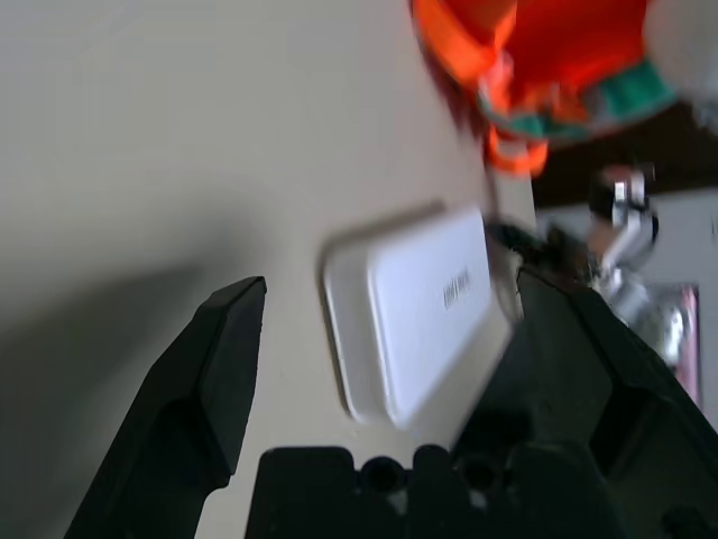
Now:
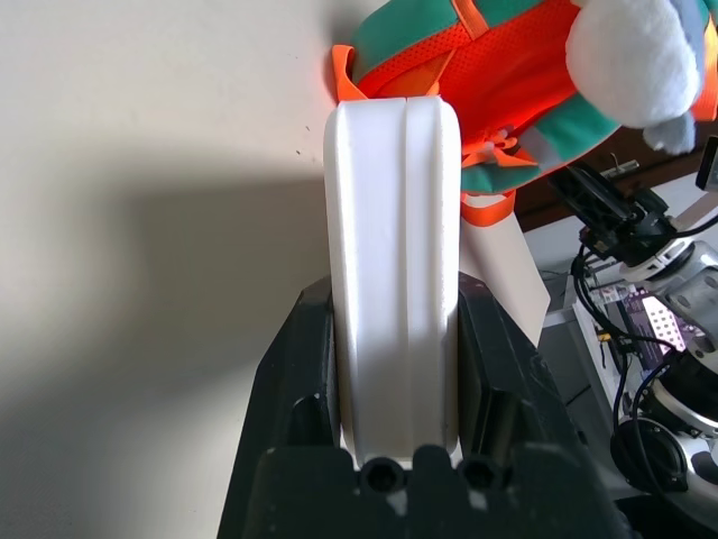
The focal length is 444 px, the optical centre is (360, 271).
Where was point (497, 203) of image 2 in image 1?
[522, 164]
